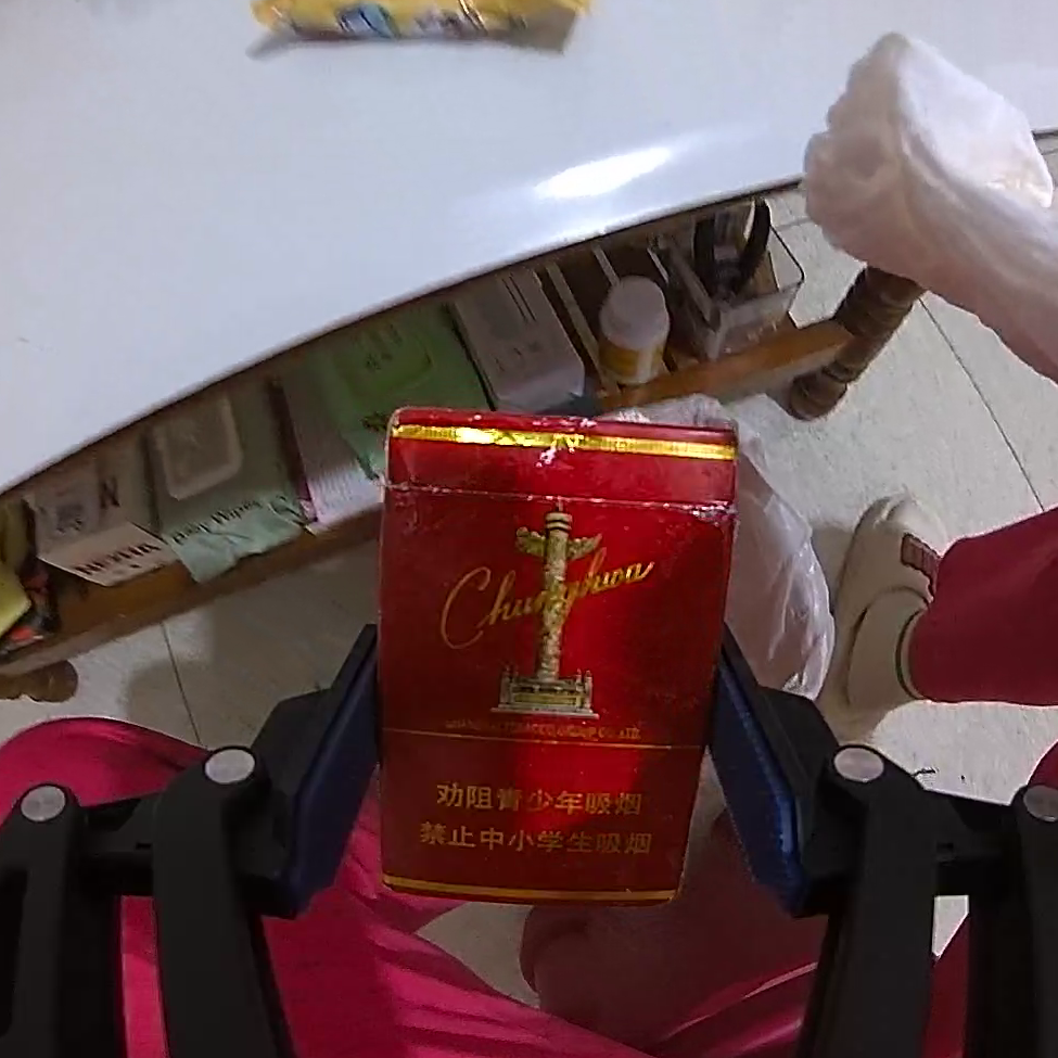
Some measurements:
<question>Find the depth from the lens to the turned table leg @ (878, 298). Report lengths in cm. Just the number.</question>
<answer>48.1</answer>
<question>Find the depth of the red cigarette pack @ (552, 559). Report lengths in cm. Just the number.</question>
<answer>10.0</answer>
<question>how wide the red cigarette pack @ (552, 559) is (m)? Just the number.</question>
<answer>0.054</answer>
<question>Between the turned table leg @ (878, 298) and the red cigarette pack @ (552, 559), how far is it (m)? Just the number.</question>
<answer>0.490</answer>
